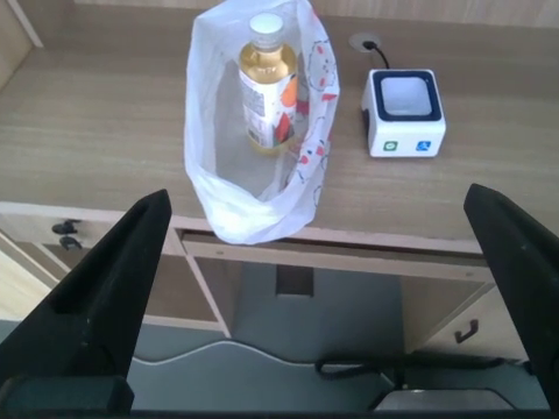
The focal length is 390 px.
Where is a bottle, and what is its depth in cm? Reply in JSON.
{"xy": [269, 82], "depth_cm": 43.3}
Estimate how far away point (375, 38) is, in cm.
67.4
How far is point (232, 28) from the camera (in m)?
0.55
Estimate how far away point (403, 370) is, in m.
1.04
